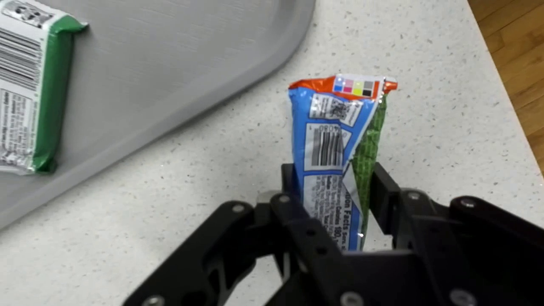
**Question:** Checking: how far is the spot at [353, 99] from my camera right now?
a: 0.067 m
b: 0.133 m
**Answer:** b

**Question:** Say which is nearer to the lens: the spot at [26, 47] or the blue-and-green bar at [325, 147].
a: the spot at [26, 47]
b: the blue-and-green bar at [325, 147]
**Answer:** b

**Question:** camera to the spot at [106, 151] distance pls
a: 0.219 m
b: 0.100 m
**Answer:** a

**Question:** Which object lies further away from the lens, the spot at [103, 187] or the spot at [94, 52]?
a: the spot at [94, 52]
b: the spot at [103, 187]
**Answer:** b

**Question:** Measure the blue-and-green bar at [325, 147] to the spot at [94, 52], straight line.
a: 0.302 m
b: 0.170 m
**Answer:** b

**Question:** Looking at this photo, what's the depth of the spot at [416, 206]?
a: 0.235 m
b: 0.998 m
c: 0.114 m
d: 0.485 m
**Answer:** c

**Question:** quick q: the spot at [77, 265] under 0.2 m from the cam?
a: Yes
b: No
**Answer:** b

